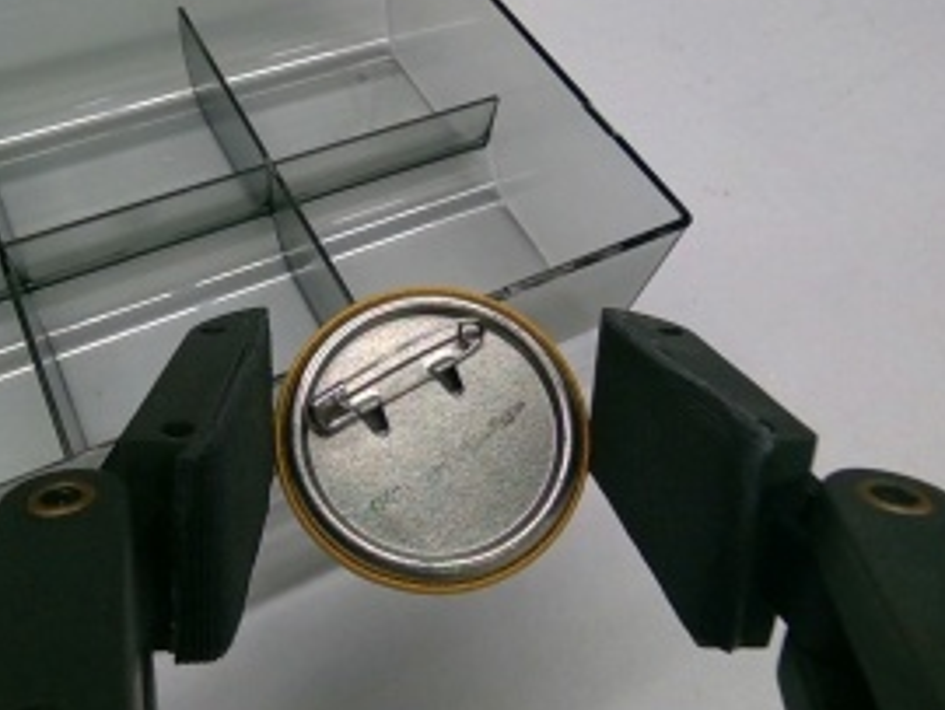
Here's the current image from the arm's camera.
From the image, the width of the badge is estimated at 4.0 cm.
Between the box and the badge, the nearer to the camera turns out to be the badge.
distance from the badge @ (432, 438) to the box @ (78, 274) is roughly 10.7 cm
